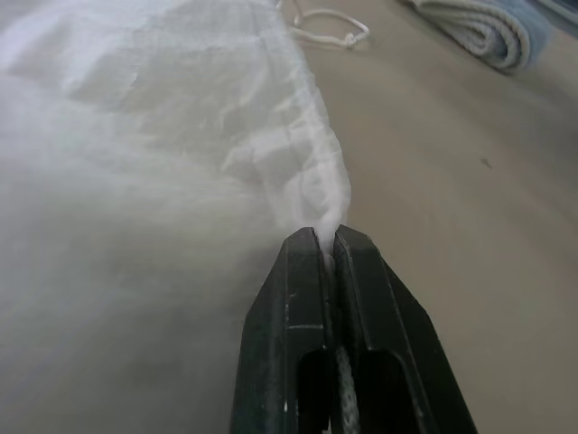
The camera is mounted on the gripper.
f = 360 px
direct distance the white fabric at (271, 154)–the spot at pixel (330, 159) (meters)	0.021
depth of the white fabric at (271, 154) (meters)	0.120
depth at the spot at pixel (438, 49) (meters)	0.276
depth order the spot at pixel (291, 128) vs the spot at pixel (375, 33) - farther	spot at pixel (375, 33)
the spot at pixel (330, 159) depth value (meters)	0.125
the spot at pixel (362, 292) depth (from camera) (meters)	0.068
